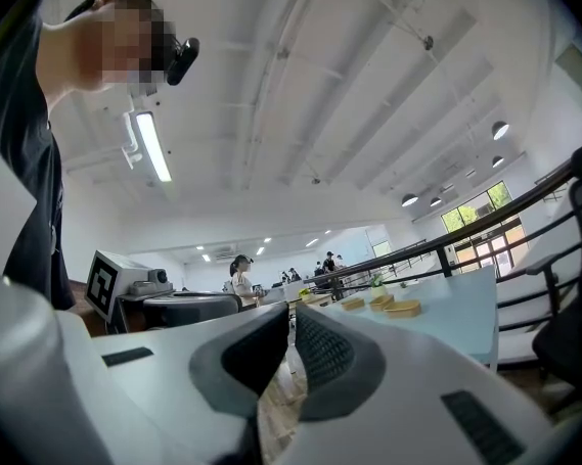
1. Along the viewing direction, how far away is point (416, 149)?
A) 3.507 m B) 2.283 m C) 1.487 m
A)
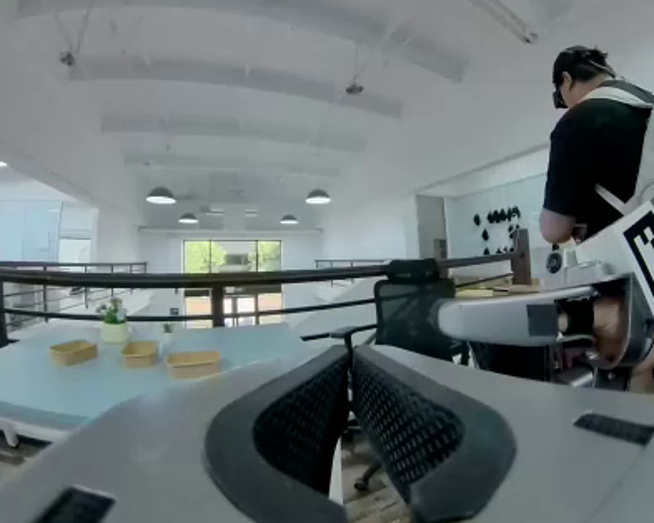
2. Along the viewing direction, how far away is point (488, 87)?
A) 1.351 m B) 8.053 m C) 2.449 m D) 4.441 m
C)
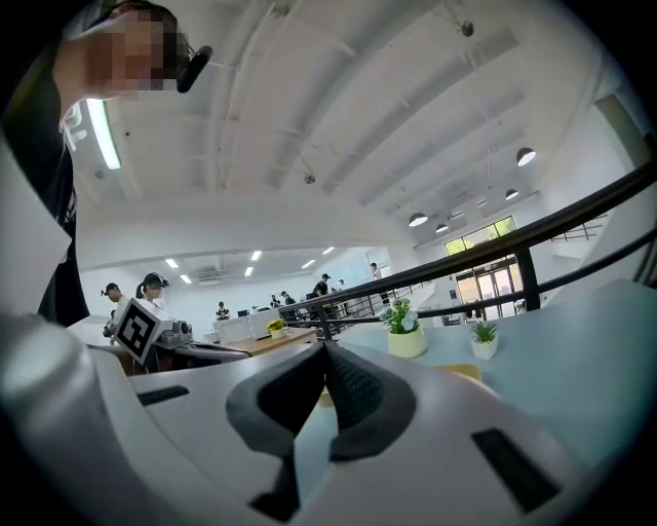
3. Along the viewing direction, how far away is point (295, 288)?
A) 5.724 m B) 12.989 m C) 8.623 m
A)
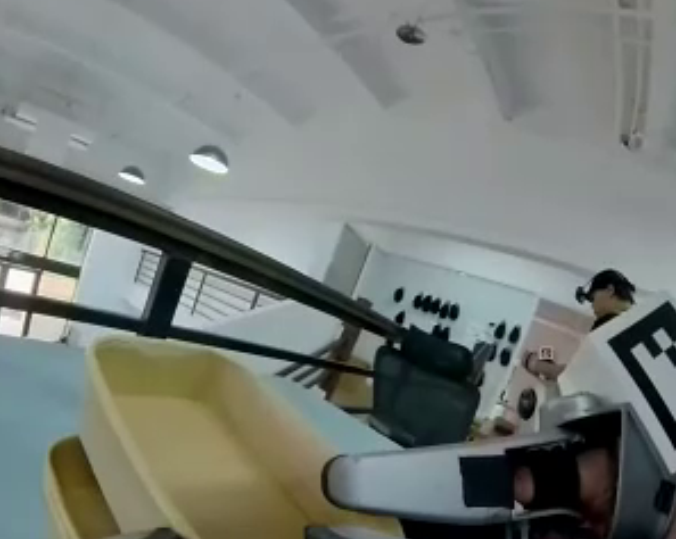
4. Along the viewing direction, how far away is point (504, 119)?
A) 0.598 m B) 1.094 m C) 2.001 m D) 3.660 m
D)
